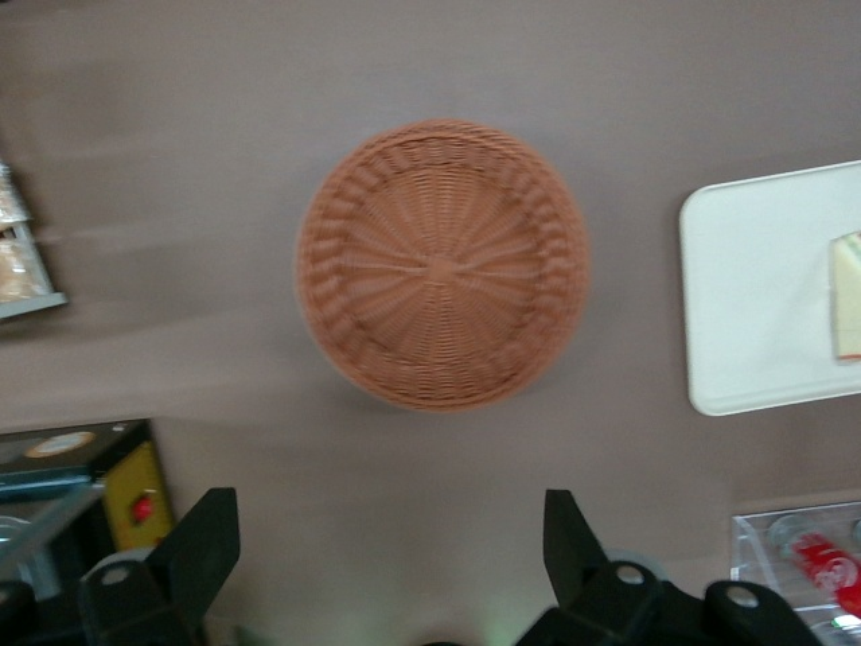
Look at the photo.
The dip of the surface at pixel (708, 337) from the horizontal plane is 1°.
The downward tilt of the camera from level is 78°.
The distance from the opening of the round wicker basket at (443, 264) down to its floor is 44 mm.
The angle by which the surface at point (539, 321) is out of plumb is 41°.
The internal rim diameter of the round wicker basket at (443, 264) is 275 mm.
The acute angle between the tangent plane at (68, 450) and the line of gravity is 0°.
